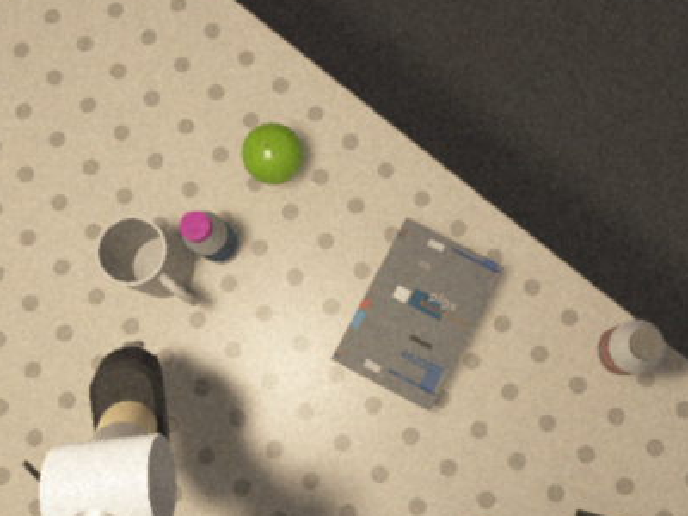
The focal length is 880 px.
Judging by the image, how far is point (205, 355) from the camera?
979 millimetres

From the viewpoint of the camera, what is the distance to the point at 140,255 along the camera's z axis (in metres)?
1.001

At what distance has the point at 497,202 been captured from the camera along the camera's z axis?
5.979ft

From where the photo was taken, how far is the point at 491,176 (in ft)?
6.012

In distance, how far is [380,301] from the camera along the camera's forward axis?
94.8 centimetres

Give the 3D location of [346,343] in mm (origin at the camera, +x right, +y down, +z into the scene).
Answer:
(3, 91, 945)

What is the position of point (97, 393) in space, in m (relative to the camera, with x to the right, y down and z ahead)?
(-0.199, 0.110, 0.733)

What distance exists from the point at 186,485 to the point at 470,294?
367mm

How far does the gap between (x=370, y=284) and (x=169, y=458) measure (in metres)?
0.378

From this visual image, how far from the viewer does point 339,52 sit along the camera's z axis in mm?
1911

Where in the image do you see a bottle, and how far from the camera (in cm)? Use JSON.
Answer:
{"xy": [210, 236], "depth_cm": 90.3}

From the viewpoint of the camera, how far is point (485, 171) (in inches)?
72.26

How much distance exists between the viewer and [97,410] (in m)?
0.735

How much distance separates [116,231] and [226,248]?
0.111m

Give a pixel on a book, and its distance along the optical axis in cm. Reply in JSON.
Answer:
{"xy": [417, 313], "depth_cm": 94.1}
